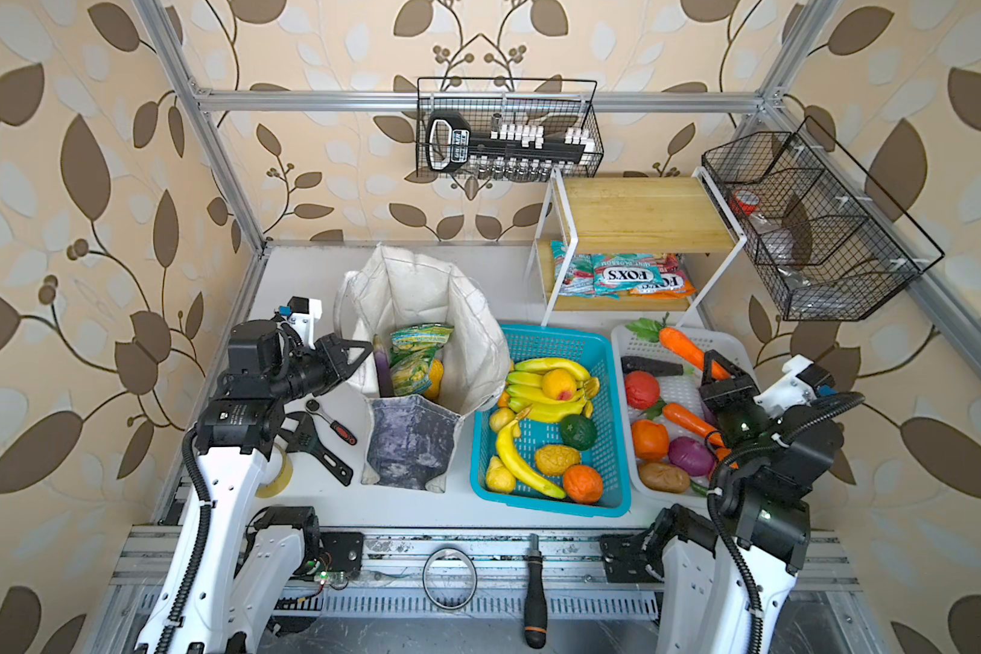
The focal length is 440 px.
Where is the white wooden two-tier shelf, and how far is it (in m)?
(604, 245), 0.762 m
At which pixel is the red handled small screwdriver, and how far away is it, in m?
(335, 426), 0.893 m
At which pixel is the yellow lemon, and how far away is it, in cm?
(503, 415), 86.0 cm
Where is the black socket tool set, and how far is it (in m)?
(514, 150), 0.843 m
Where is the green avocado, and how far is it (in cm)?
(578, 432), 83.1 cm
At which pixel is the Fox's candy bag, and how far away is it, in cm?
(619, 276), 88.2 cm
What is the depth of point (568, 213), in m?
0.783
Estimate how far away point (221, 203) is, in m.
1.103
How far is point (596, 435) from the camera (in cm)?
84.8
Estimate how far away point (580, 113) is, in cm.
93.6
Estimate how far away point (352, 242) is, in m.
1.252
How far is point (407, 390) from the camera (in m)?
0.844
